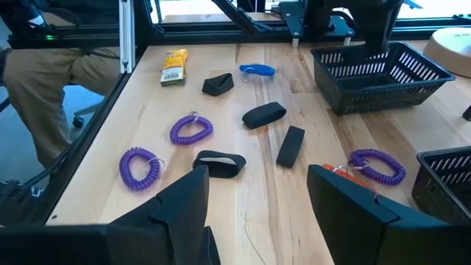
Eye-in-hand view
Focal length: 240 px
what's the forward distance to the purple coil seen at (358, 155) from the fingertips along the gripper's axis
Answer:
6.0 in.
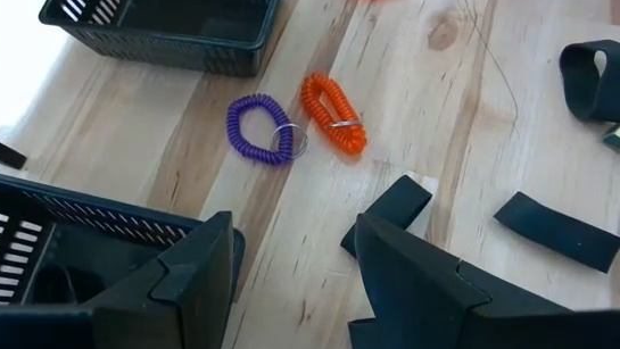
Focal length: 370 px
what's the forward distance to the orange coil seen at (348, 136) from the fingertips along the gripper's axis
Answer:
4.9 in.
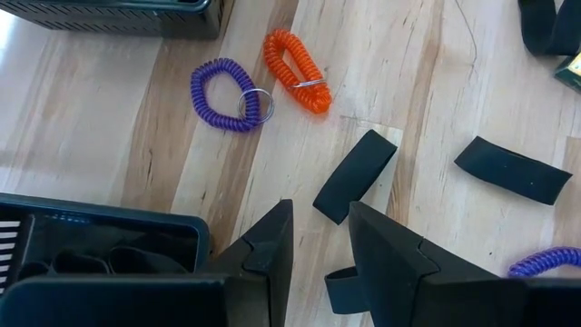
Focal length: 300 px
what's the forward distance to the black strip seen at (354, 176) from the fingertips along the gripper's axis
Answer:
2.5 in.
